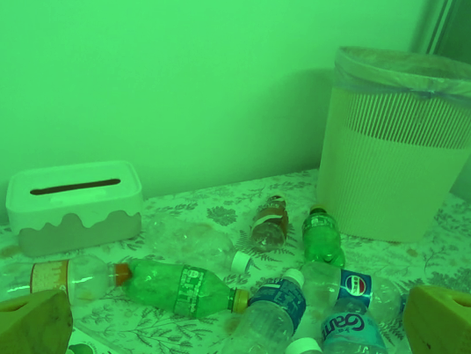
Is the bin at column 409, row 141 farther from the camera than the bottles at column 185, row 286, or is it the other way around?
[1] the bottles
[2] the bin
2
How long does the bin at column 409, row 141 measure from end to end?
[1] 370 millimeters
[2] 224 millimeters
1
